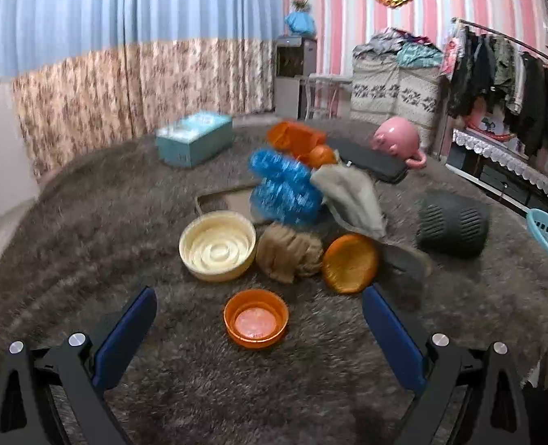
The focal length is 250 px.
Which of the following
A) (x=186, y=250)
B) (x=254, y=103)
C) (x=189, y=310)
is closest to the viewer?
(x=189, y=310)

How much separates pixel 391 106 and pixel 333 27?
4.175 ft

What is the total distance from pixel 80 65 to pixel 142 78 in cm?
61.8

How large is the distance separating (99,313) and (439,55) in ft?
7.649

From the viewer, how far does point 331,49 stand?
2282 mm

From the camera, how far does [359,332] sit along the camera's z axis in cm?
15.0

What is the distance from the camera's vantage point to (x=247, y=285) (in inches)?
7.21

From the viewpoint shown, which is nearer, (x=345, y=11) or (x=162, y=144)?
(x=162, y=144)

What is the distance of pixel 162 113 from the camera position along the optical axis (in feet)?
6.867

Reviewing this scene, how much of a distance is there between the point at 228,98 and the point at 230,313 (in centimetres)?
281.3

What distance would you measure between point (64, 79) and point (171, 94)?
1.087 metres

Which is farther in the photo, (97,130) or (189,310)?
(97,130)

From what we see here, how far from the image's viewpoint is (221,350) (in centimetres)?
14.0

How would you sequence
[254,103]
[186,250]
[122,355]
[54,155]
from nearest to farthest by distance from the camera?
[122,355] → [186,250] → [54,155] → [254,103]

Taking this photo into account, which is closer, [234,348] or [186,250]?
[234,348]

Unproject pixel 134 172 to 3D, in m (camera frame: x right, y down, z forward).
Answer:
(-0.204, -0.073, 0.324)

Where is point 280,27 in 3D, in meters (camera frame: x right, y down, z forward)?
(0.124, -2.382, 2.395)

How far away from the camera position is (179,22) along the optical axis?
1682 mm

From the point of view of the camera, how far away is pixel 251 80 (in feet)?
8.417

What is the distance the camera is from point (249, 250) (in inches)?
7.36

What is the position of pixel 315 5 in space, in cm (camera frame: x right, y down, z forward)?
(53.9, -248.6, 206.8)

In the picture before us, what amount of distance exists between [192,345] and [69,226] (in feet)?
0.685

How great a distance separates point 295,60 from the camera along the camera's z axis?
237.9 centimetres
